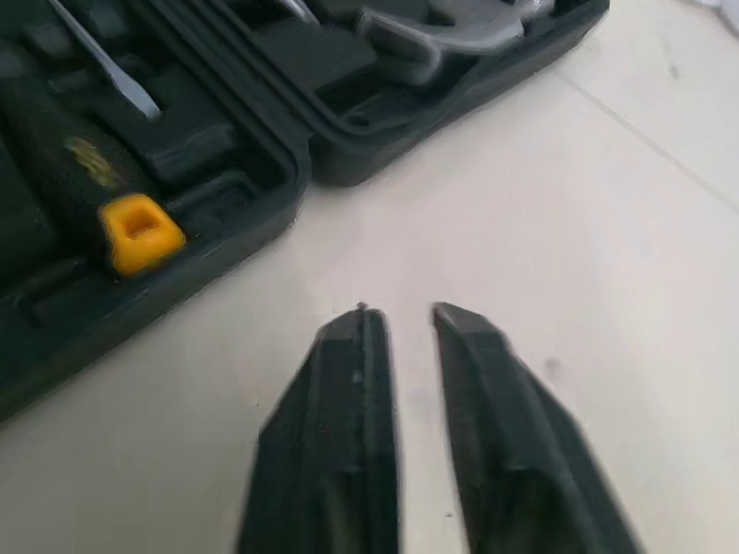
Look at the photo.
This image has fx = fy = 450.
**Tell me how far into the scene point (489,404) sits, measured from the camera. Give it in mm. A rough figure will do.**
65 mm.

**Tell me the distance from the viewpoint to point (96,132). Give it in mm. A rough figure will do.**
133 mm.

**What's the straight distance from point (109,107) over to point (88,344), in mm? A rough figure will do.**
75 mm.

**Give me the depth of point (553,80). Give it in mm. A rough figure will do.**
246 mm.

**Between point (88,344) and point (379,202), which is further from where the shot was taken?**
Point (379,202).

